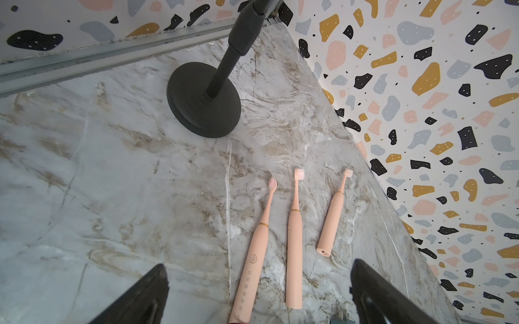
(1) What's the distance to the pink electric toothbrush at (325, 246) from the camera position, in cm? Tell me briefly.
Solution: Approximately 33.0 cm.
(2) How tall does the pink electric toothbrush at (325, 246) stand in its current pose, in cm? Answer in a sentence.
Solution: I'd say 2.2 cm.
